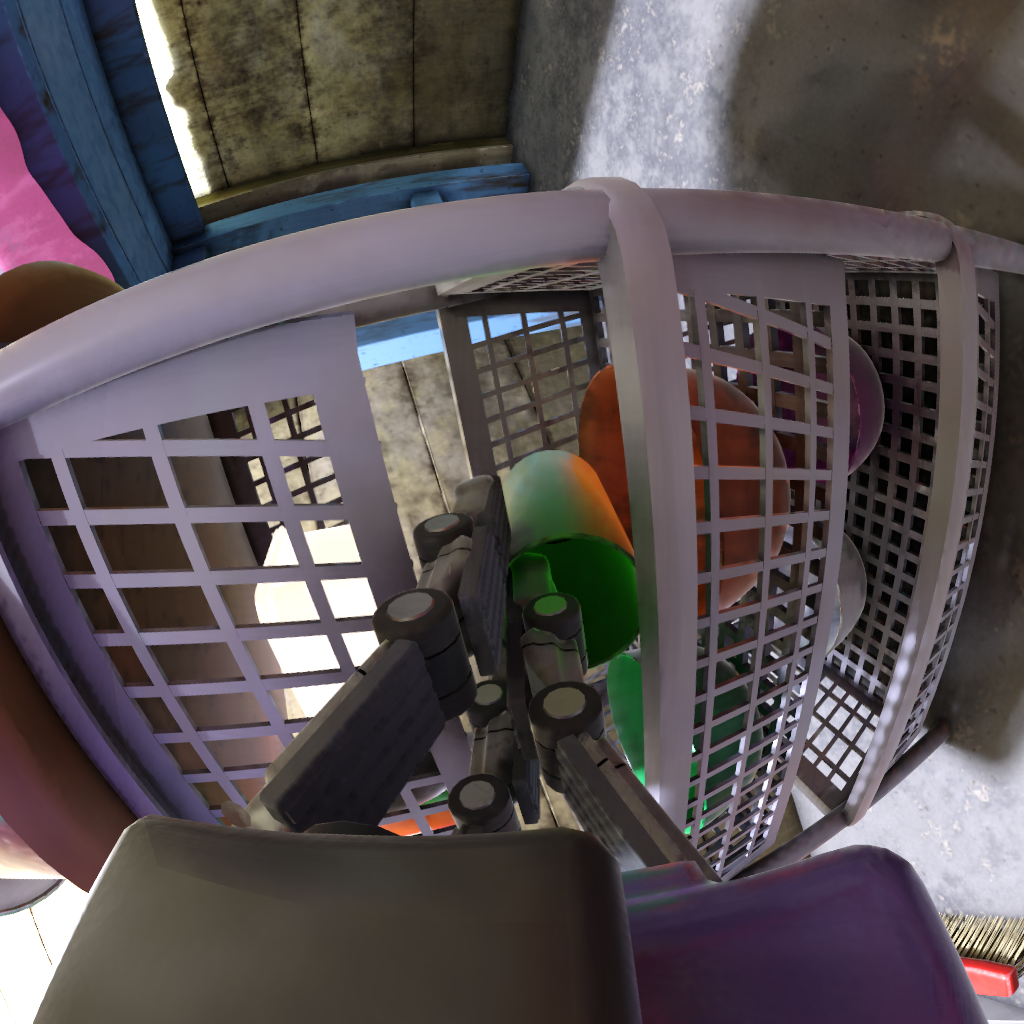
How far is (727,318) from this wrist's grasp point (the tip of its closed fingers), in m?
0.152

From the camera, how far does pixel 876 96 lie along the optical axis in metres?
0.205

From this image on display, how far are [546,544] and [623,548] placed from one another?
101 millimetres

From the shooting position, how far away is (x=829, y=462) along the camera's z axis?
0.526 ft

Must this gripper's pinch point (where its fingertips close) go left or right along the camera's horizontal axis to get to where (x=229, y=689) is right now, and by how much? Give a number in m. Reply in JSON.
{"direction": "left", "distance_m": 0.073}

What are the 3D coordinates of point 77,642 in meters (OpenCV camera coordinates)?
(-0.106, 0.032, 0.094)

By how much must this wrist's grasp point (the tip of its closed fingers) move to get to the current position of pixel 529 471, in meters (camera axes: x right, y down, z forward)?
(0.006, -0.045, 0.052)

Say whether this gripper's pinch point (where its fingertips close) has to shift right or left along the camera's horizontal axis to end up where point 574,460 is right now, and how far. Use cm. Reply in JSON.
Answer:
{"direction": "right", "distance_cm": 2.5}

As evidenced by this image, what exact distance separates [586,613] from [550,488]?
46mm

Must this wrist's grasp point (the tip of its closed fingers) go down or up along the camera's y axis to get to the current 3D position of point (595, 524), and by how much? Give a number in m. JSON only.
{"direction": "up", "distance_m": 0.026}

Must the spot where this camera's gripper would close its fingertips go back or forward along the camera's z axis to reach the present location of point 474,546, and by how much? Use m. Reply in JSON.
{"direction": "back", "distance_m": 0.042}

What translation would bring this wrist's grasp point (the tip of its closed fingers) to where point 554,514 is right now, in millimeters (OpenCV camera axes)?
(11, -28, 1)

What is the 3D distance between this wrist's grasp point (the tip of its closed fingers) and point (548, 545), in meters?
0.090

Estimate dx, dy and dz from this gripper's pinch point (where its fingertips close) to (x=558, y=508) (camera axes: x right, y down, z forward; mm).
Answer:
(13, -30, 5)

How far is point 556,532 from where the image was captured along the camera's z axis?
140 mm

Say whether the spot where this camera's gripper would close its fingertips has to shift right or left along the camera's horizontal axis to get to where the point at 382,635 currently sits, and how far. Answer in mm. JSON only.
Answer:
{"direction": "left", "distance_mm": 23}

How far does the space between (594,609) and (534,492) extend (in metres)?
0.046

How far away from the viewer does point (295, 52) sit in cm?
51.2

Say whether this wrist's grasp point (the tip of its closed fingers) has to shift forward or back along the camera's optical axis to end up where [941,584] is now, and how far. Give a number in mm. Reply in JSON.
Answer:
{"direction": "forward", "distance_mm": 29}

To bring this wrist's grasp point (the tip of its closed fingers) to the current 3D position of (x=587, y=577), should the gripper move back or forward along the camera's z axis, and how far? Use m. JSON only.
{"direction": "forward", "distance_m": 0.051}
